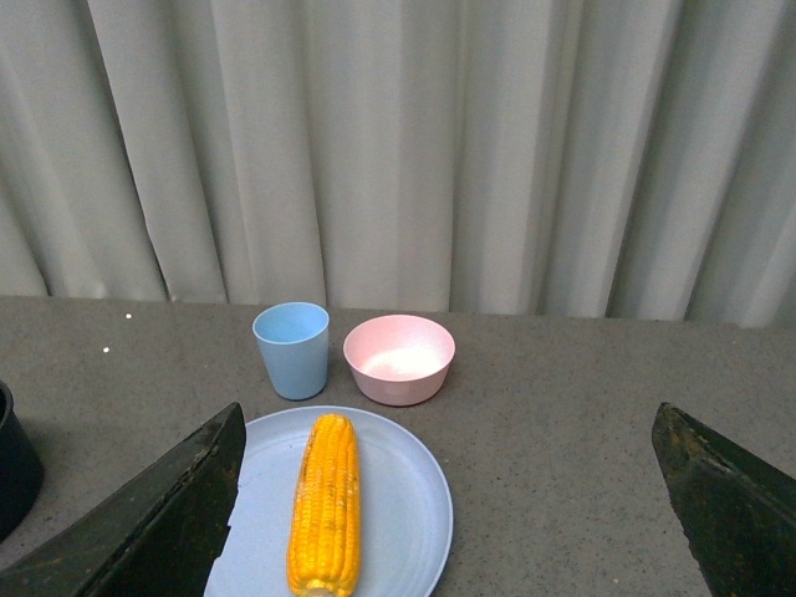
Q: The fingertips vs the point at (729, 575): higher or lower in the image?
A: Higher
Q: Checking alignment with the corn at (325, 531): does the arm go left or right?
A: Left
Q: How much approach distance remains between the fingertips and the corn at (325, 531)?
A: ~5.4 inches
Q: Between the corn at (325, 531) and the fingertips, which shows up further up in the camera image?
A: The fingertips
